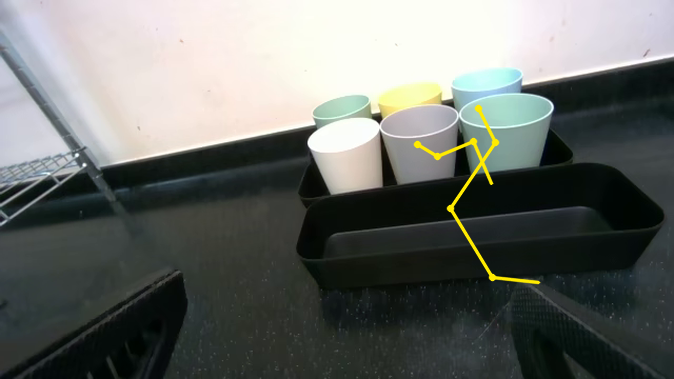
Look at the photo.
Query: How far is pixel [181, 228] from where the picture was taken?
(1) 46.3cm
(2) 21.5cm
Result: (1) 46.3cm
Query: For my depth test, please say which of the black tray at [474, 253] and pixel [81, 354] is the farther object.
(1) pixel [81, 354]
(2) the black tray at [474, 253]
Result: (2) the black tray at [474, 253]
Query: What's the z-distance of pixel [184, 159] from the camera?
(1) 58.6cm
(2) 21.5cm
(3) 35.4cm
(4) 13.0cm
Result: (1) 58.6cm
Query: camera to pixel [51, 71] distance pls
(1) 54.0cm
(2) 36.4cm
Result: (1) 54.0cm
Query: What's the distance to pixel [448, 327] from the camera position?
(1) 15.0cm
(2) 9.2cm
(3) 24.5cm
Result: (3) 24.5cm
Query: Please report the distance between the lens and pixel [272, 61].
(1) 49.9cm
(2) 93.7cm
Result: (1) 49.9cm
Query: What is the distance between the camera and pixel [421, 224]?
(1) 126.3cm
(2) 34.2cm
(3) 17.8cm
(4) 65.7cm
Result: (2) 34.2cm
